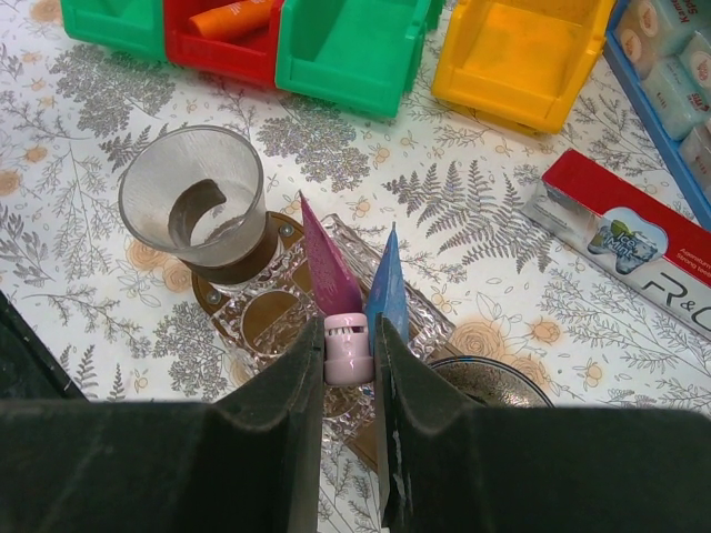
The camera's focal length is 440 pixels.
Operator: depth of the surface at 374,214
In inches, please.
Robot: Around 15 inches
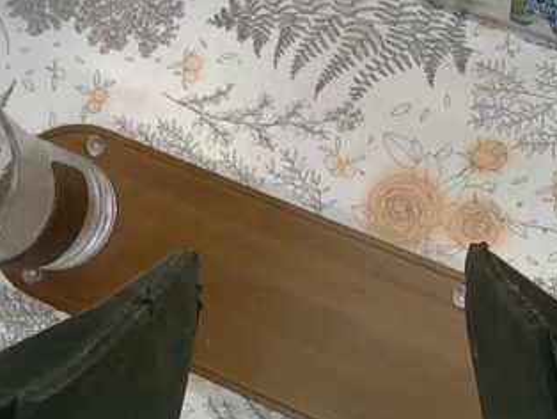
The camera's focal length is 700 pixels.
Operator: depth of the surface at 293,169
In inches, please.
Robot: Around 16 inches
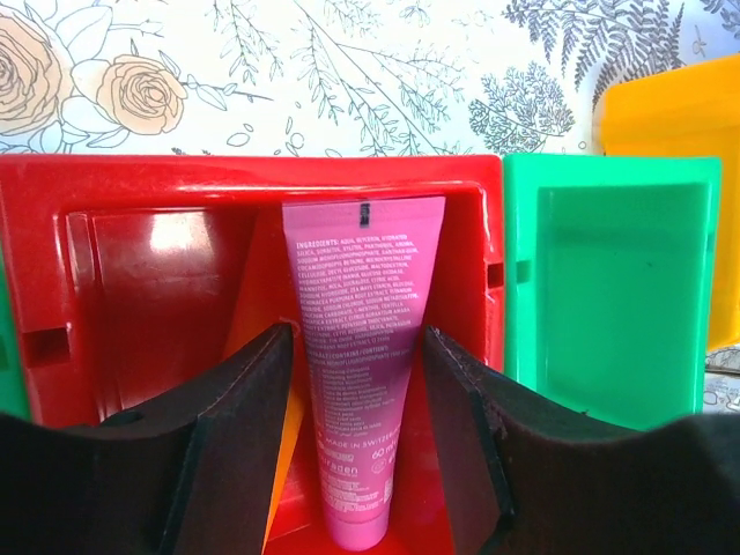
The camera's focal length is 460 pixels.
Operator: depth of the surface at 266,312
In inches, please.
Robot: Around 6 inches
